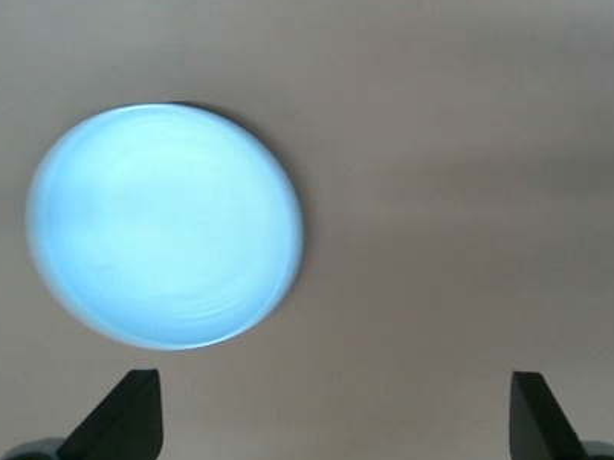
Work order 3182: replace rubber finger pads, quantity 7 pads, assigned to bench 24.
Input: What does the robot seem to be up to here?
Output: It seems to be hovering over a surface, perhaps about to reach for something, though the exact task isn't clear.
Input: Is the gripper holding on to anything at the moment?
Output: No, nothing
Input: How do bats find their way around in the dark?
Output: Many bats use echolocation, making high-pitched calls and listening for the echoes.
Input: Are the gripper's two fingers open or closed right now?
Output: They are open, with a wide gap between them.
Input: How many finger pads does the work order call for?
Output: 7 pads
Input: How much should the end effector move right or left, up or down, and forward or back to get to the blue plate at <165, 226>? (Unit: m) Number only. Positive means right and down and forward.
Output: -0.154, 0.000, 0.304
